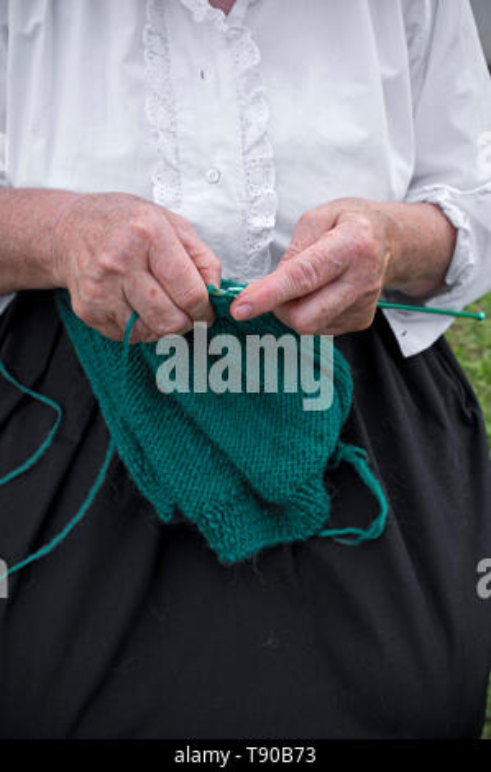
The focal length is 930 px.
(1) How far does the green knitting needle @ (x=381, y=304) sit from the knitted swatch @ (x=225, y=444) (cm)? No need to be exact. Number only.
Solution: 14
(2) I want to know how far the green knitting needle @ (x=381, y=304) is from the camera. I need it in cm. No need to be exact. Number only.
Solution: 64
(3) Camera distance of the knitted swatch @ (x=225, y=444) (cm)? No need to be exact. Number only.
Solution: 64
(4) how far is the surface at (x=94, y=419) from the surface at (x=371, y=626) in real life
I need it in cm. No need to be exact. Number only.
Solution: 24
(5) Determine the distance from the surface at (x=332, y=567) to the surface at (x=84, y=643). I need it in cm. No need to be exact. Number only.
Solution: 17
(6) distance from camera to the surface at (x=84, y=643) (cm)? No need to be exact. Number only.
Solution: 61
